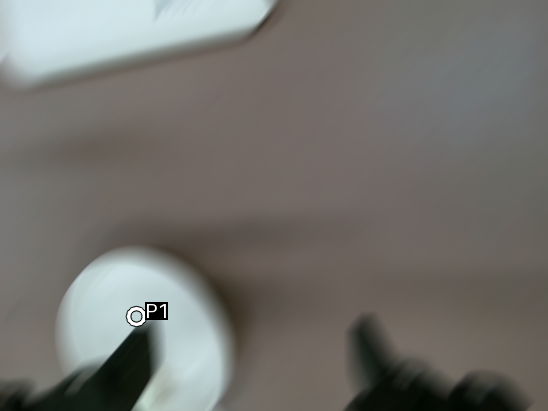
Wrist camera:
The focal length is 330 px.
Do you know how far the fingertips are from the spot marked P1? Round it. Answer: 25 cm
